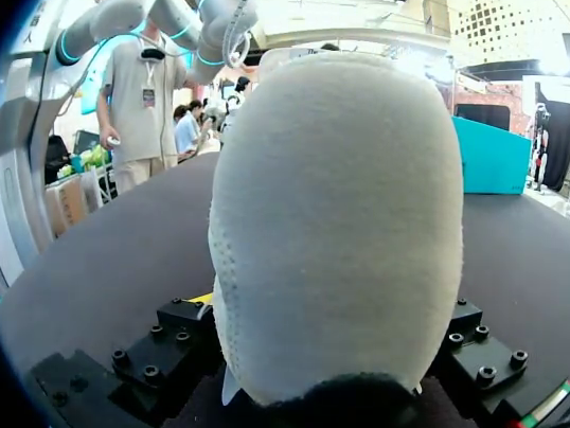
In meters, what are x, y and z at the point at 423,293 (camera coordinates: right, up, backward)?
(0.031, -0.019, -0.041)

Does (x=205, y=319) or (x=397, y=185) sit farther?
(x=205, y=319)

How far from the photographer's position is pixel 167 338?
0.202ft

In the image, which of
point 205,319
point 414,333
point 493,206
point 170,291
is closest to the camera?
point 414,333

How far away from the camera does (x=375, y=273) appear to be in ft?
0.14

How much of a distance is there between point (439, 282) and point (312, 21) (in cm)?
694.2

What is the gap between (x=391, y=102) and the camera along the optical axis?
0.04m

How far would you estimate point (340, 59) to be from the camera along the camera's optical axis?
45 millimetres

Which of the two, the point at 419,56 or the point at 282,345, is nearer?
the point at 282,345

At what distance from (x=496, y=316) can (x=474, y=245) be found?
0.350 feet

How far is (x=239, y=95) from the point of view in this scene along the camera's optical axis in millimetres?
2896

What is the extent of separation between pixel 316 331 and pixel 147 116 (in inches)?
43.42

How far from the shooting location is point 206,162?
65.7cm

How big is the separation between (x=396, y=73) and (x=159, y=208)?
35.7 cm

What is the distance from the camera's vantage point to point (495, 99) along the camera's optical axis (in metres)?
3.10

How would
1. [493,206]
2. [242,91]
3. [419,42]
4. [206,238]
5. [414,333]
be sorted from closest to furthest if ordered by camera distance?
[414,333] → [206,238] → [493,206] → [242,91] → [419,42]

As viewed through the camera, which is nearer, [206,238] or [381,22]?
[206,238]

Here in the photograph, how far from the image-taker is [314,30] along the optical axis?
460.6 centimetres

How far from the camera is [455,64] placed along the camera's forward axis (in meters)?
3.65

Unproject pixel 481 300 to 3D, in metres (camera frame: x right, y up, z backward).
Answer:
(0.140, -0.067, -0.107)

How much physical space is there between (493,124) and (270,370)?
6.11 metres

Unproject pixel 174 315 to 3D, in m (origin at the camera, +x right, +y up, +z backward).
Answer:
(-0.042, -0.037, -0.069)
